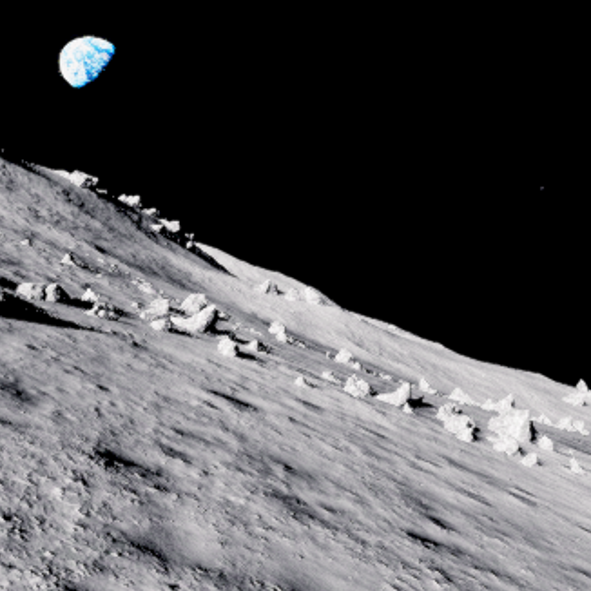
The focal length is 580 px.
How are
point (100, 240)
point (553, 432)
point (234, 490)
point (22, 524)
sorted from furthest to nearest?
point (100, 240) > point (553, 432) > point (234, 490) > point (22, 524)

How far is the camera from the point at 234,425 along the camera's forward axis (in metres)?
11.2

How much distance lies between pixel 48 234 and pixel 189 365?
148 ft

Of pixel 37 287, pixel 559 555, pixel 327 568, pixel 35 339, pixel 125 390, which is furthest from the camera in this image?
pixel 37 287

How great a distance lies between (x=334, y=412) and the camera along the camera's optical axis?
1589cm

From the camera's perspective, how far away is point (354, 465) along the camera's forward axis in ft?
35.4

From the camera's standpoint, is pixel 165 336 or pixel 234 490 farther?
pixel 165 336

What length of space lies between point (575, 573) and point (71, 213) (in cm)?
8696

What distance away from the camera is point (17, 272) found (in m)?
25.5

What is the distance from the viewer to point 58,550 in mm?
5139

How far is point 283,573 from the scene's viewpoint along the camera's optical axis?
226 inches

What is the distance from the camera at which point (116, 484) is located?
22.4 feet

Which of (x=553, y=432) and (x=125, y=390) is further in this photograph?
(x=553, y=432)

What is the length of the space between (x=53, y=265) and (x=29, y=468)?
2956 centimetres

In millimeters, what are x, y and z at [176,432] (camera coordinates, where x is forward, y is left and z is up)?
(9610, 1744, -2170)

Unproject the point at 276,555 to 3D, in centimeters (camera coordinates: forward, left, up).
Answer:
(612, 14, -270)

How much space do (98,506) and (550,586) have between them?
18.8 ft

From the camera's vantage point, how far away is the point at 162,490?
277 inches

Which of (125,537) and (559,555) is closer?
(125,537)

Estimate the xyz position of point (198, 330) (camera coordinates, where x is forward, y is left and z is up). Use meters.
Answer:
(26.78, 3.94, -1.63)

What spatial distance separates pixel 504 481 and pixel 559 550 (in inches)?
160

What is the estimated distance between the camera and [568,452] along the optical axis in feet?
64.3

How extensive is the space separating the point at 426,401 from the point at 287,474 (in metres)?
17.5
